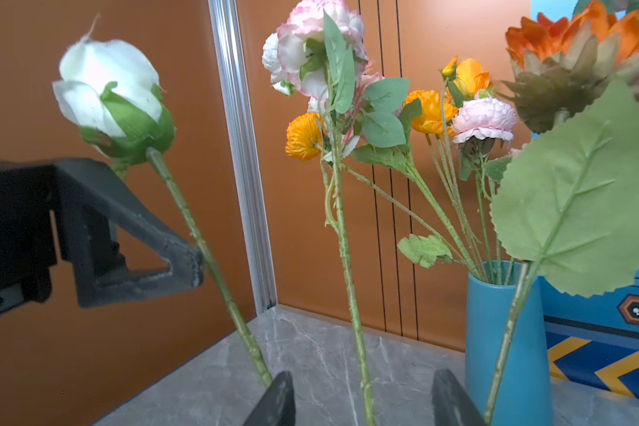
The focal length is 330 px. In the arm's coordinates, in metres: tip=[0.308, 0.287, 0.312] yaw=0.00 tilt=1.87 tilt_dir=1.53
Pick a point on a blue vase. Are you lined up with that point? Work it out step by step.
Blue vase: at (515, 371)
Where the gripper would land if lowered vertically: below the image
Gap right in the image: about 0.144 m
Gap up in the image: about 0.221 m
Image right, in the arm's axes = (cos(yaw), sin(yaw)) = (cos(0.00), sin(0.00)) = (1.000, 0.000)
Image up, in the arm's axes = (-sin(yaw), cos(yaw)) = (0.000, 1.000)
Move = gap right * image right + gap up * image up = 0.144 * (1.000, 0.000) + 0.221 * (0.000, 1.000) = (0.144, 0.221) m
Target = tip + move = (0.308, 0.287) + (0.144, 0.221) = (0.452, 0.508) m
Distance to move = sqrt(0.144^2 + 0.221^2) = 0.264 m
Lined up (within 0.02 m)? 0.264 >= 0.02, so no
